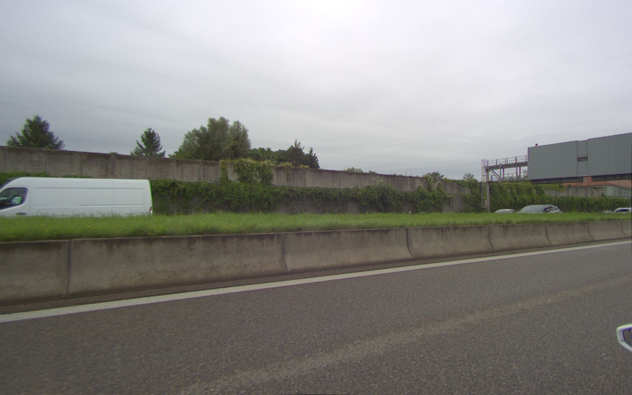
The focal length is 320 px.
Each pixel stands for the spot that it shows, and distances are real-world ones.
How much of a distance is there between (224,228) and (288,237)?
1.30 metres

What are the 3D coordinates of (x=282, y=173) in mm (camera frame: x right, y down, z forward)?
(-4321, -2976, 38661)

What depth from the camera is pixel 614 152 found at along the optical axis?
42.3 meters

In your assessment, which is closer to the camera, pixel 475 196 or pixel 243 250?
pixel 243 250

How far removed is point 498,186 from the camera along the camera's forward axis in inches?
2434

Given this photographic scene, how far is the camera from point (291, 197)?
127 feet

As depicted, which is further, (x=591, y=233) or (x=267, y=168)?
(x=267, y=168)

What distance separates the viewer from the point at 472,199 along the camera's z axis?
58.1 m

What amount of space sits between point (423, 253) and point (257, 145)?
51.8 m

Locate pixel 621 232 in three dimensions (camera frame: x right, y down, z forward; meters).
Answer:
(14.36, 1.50, 15.37)

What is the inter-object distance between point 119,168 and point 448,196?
46.8 m

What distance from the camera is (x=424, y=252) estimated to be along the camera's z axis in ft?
28.0

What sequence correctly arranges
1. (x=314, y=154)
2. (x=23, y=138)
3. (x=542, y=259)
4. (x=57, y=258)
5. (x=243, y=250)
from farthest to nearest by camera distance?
1. (x=314, y=154)
2. (x=23, y=138)
3. (x=542, y=259)
4. (x=243, y=250)
5. (x=57, y=258)

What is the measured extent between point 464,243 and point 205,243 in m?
7.34

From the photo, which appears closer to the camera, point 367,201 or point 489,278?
point 489,278

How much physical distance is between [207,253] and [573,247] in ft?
37.8

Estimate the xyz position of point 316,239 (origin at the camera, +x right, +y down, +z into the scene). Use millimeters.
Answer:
(-37, 836, 7063)

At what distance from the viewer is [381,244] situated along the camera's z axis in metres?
8.02

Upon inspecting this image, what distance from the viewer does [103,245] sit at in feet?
16.8

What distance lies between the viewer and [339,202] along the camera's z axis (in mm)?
41979

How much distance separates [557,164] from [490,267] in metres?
51.8

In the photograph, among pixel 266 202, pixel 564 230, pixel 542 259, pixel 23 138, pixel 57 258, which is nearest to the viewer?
pixel 57 258

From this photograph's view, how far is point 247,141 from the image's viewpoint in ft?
201
